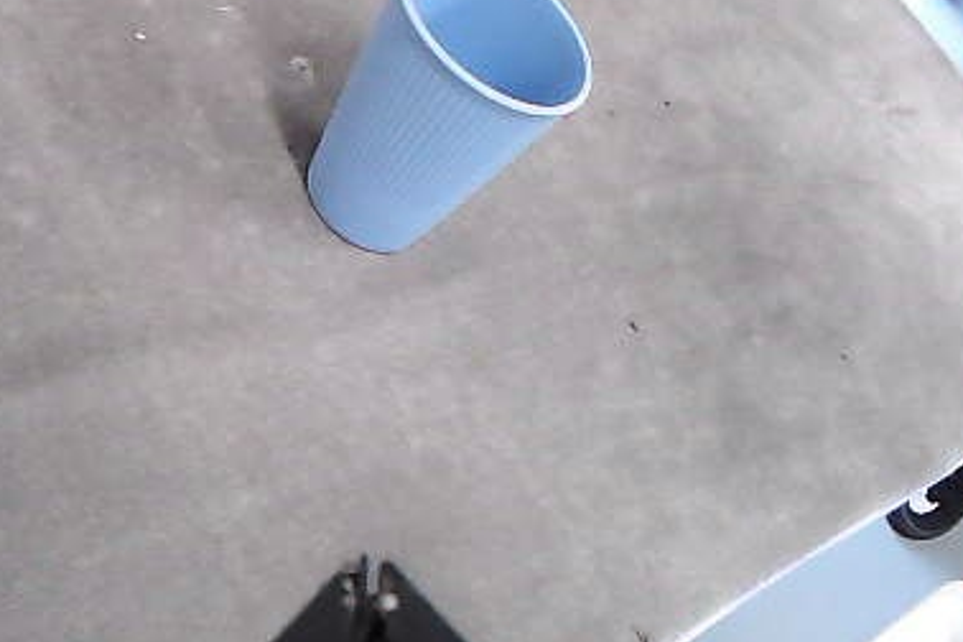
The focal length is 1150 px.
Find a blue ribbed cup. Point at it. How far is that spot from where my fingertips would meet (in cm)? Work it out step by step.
Where the fingertips would meet: at (367, 602), depth ≈ 13.3 cm
Blue ribbed cup: at (426, 149), depth ≈ 44.5 cm
Forward = object depth - fingertip depth = 44.5 - 13.3 = 31.2 cm
Right of the fingertips ≈ 2.3 cm
Down from the fingertips ≈ -11.2 cm
Distance = sqrt(forward^2 + right^2 + down^2) = sqrt(31.2^2 + 2.3^2 + (-11.2)^2) = 33.2 cm
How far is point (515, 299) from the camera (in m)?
0.522
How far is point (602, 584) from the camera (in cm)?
45.6
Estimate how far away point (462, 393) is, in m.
0.475
